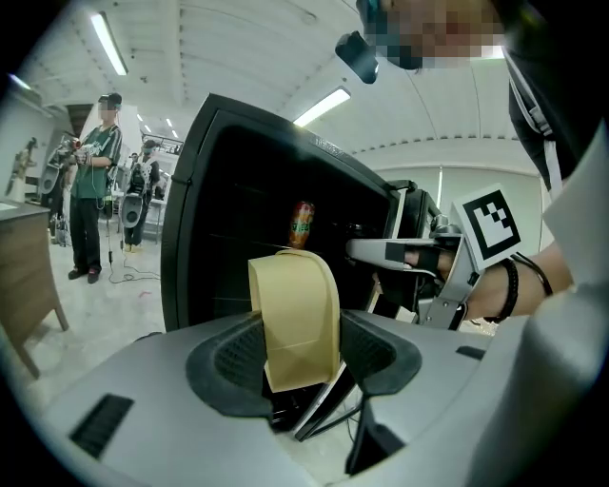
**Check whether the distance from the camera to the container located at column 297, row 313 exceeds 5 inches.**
no

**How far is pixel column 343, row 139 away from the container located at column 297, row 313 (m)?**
About 3.62 metres apart.

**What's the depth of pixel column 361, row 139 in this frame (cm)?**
It's roughly 254 centimetres from the lens.

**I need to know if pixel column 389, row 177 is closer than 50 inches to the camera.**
no

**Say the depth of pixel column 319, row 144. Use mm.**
189 millimetres, roughly.

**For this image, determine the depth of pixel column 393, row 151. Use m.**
Somewhere near 2.46 metres.

